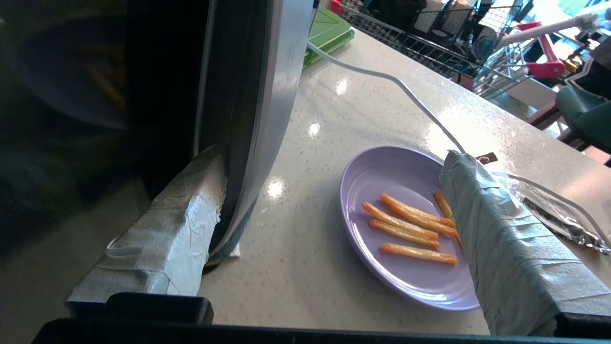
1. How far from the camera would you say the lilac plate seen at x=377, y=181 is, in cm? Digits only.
36.5
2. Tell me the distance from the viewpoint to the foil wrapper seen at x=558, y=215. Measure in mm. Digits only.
437
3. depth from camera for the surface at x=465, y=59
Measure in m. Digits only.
0.927
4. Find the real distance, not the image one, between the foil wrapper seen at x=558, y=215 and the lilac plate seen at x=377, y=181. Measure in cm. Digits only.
29.2
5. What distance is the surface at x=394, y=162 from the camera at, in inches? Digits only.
14.9
